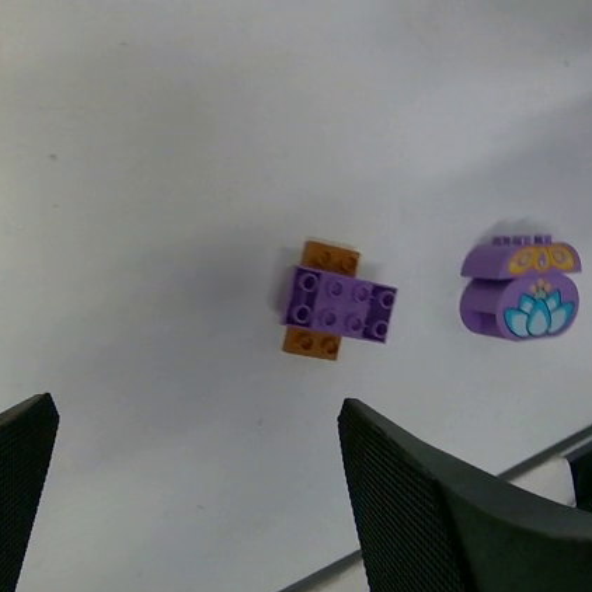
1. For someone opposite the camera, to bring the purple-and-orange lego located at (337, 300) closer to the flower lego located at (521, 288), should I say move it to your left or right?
left
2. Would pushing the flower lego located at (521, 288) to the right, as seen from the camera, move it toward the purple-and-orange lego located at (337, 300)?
no
